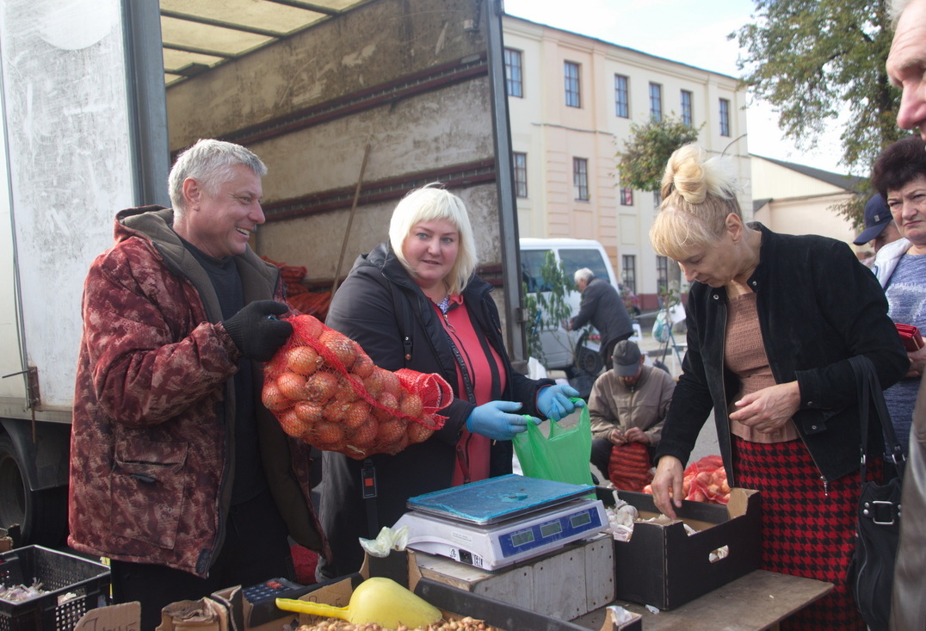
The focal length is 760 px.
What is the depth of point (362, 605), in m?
1.641
